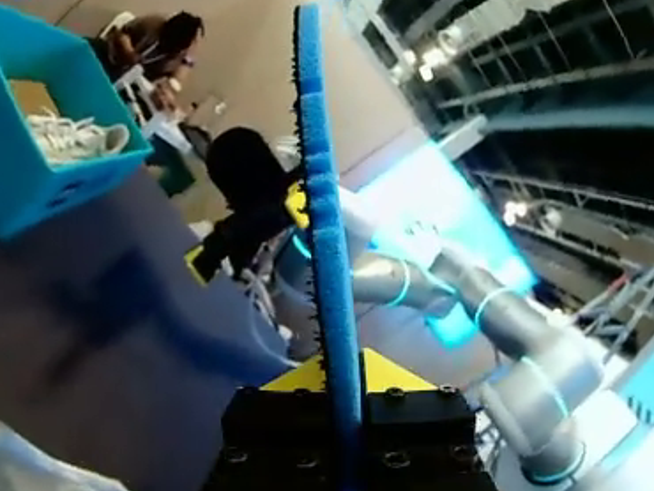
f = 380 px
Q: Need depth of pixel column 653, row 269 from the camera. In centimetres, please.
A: 111.6 cm.
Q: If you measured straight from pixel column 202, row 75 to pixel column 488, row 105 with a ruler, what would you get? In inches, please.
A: 237.6 in.
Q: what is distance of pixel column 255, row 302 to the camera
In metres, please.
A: 1.613 m.
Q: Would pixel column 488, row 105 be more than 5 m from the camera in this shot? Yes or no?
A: Yes.
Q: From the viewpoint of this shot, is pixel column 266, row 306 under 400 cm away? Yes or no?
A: Yes.
